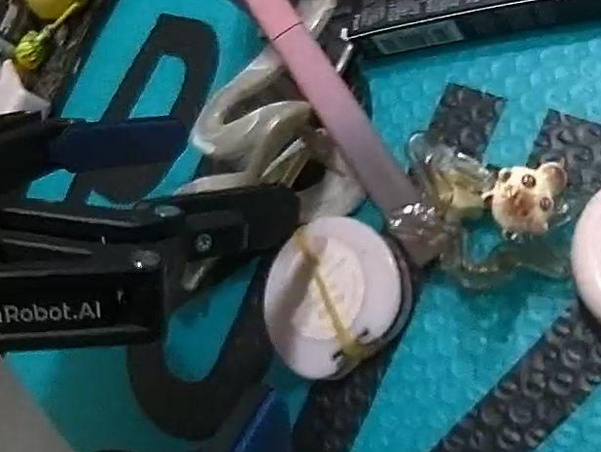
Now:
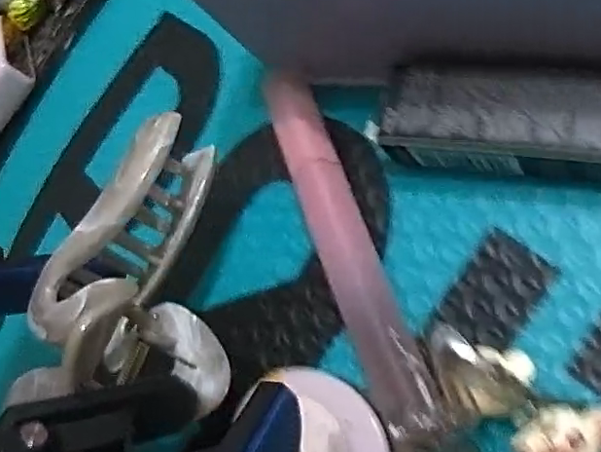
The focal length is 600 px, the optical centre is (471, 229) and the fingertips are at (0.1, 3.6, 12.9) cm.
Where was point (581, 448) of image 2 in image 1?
[535, 189]
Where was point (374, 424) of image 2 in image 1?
[385, 248]
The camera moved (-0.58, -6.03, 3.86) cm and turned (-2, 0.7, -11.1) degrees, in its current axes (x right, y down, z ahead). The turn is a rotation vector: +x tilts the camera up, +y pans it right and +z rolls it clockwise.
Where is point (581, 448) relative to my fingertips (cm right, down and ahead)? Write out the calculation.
Match in image 1: (535, 189)
Lens distortion: noticeable, but triangulation still works here
With the camera's turn undone = (535, 189) rotated by (2, -0.7, 11.1) degrees = (536, 181)
Parallax in y = 181 − 448 = -267 px
Pixels from centre = 181 − 229 = -48 px
Depth = (focal length × move down − pixels from centre × move ahead) ÷ parallax = (600 × (-6.03) − (-48) × 3.86) ÷ (-267) = (-3618 − (-185.28)) ÷ (-267) = -3432.72 ÷ (-267) = 12.9 cm
Right of the camera ≈ 2.5 cm
Down from the camera ≈ 5.0 cm
Offset = (right, down, depth) − fingertips = (2.5, 5.0, 12.9) − (0.1, 3.6, 12.9) = (2.4, 1.4, 0.0) cm
Would closing now pinch that exact spot? maybe
